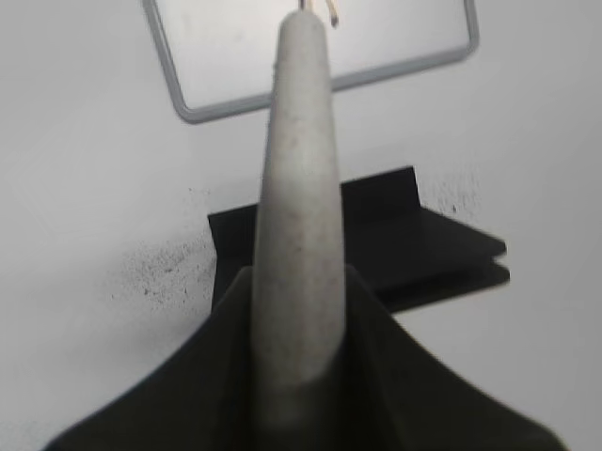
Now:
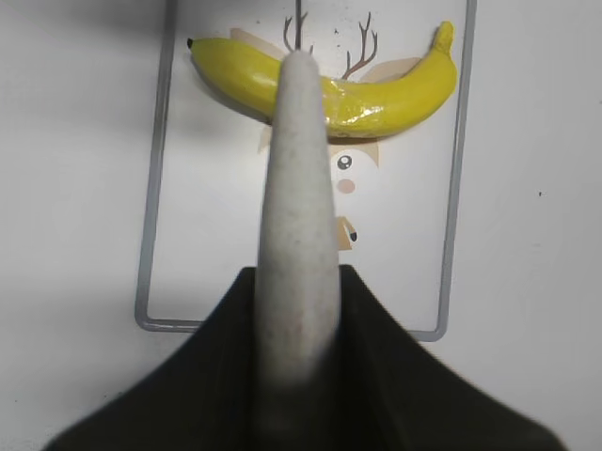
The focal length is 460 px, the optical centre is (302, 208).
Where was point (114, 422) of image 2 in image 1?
on the gripper
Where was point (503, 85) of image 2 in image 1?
out of view
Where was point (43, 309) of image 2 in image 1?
[91, 133]
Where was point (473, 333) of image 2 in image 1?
[509, 43]
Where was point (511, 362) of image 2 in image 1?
[554, 62]
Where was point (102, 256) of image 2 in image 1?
[125, 68]
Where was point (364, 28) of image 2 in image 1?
out of view
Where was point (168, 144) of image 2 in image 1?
out of view
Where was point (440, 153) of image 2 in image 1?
out of view
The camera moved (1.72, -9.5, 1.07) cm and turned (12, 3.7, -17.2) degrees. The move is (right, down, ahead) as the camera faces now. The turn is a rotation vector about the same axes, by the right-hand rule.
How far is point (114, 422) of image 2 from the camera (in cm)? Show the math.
Match in image 1: it moves with the camera, so can't triangulate
Depth by eye ≈ 6.0 cm
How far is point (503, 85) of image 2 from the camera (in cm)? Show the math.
Match in image 1: out of view, so can't triangulate
Depth by eye ≈ 35.1 cm
